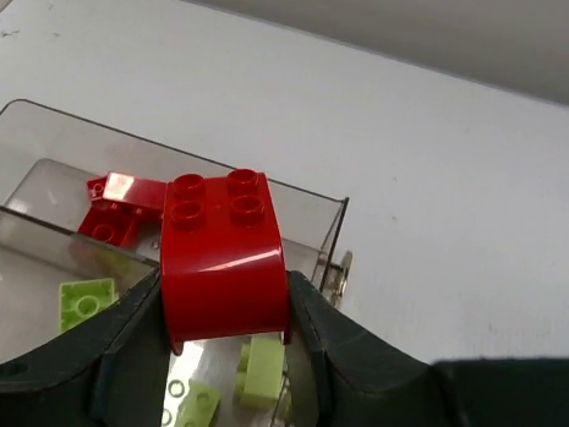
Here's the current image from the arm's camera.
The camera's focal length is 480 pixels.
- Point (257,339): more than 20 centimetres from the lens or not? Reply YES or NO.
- YES.
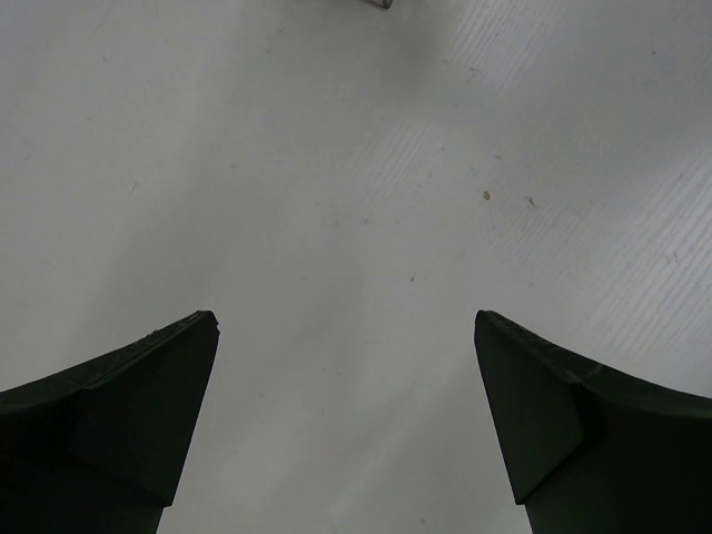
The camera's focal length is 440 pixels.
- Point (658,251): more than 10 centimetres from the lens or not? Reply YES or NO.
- YES.
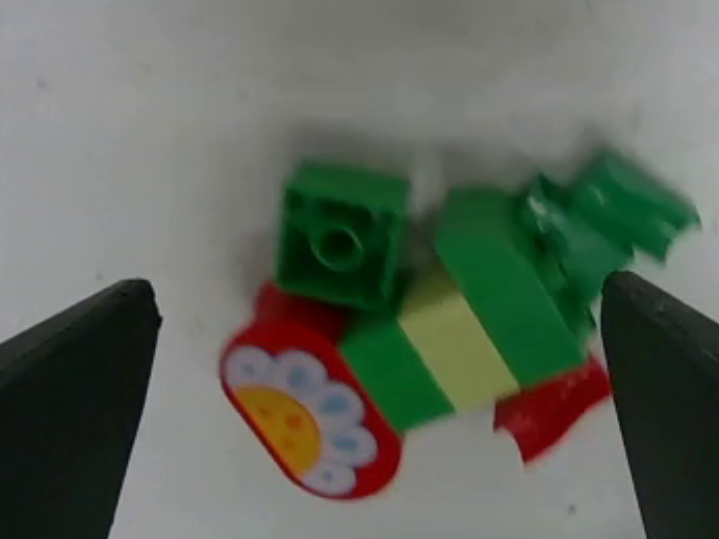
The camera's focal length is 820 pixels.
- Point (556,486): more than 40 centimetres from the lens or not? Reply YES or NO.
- NO.
